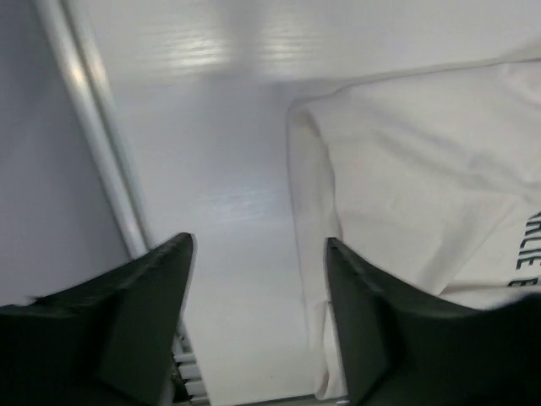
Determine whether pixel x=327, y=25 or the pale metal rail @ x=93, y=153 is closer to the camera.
It's pixel x=327, y=25.
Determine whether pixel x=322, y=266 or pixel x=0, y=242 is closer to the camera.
It's pixel x=0, y=242.
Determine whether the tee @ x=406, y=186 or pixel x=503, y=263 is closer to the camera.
It's the tee @ x=406, y=186.
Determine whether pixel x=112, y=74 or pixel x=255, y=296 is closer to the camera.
It's pixel x=112, y=74.
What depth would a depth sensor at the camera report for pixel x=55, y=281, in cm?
Looks like 21.9 centimeters.
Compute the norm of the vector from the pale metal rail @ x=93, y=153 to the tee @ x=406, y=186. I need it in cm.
Looks like 24.1 centimeters.
